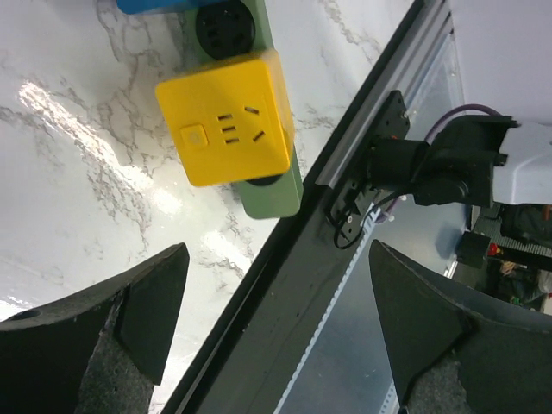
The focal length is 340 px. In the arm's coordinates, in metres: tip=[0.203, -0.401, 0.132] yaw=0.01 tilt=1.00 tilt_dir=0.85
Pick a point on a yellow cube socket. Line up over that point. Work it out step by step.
Yellow cube socket: pixel (227, 112)
Where the gripper would land: (152, 211)
Offset right in the image ≈ 0.004 m
Offset up in the image ≈ 0.061 m
Image right, in the arm's axes = (cos(yaw), sin(yaw)) = (cos(0.01), sin(0.01)) = (1.000, 0.010)
Image up, in the arm's axes = (-sin(yaw), cos(yaw)) = (-0.010, 1.000)
Move = offset right × image right + offset up × image up = 0.004 × (1.000, 0.010) + 0.061 × (-0.010, 1.000) = (0.003, 0.061) m
Target = tip + move = (0.203, -0.401) + (0.003, 0.061) = (0.206, -0.340) m
Distance to move = √(0.003² + 0.061²) = 0.061 m
Lined up before moving (within 0.02 m)? 0.061 ≥ 0.02, so no
